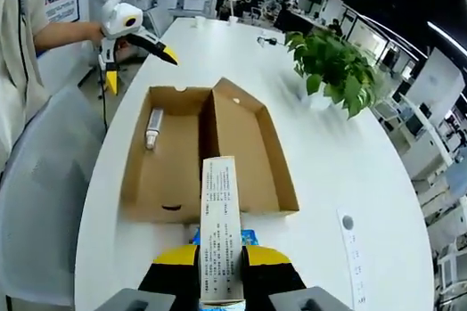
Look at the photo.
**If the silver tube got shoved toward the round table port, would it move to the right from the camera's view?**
yes

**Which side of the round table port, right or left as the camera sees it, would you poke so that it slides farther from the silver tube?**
left

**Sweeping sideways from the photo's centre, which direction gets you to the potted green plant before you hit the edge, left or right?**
right

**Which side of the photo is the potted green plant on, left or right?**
right

